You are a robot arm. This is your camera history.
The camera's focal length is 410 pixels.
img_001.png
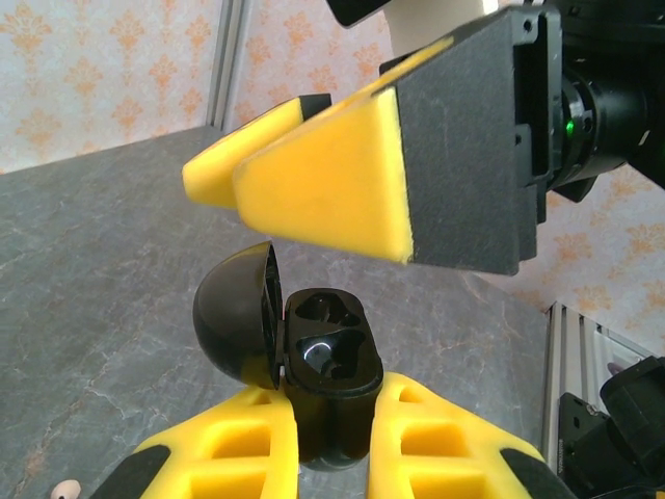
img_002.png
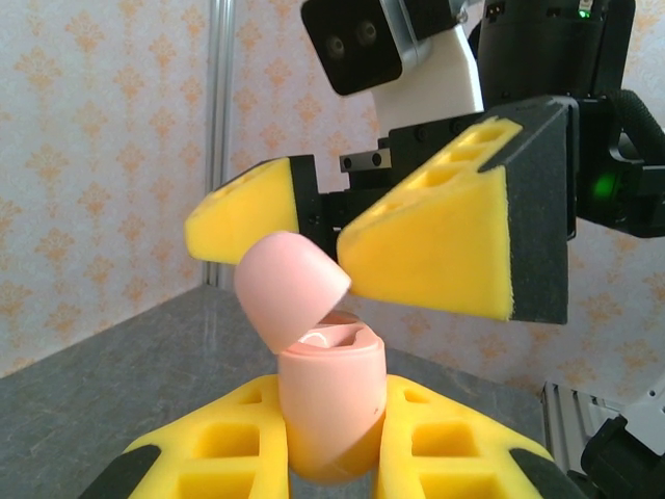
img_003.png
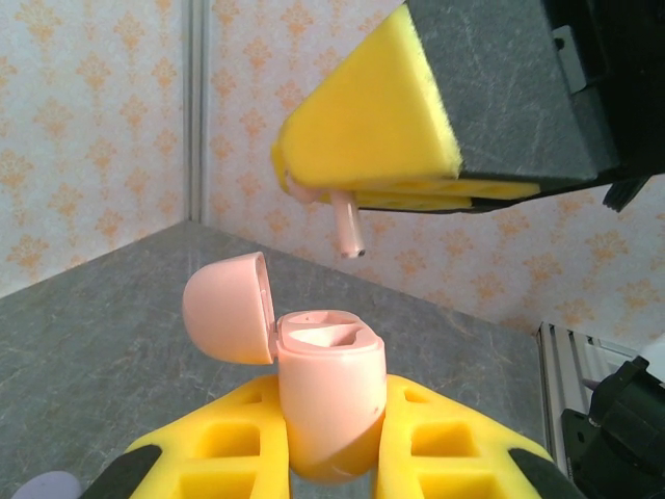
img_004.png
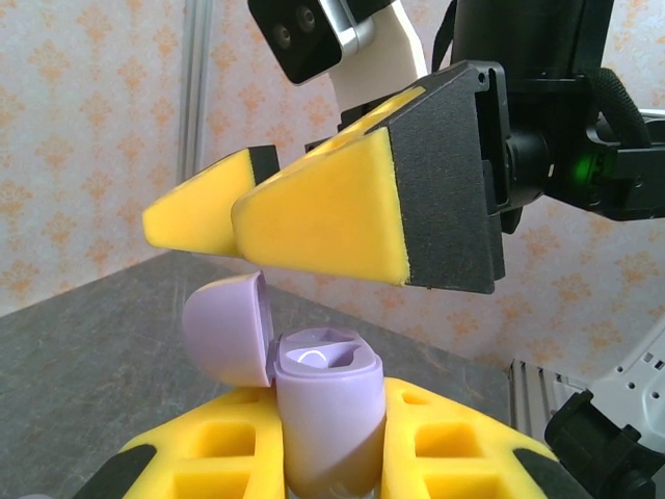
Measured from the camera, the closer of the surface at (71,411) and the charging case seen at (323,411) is the charging case seen at (323,411).
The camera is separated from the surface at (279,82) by 0.76 m.
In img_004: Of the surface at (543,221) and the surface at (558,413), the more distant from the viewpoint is the surface at (543,221).
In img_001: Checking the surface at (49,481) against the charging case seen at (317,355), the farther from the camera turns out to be the surface at (49,481).
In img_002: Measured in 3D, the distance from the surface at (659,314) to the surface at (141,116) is 0.90 m.
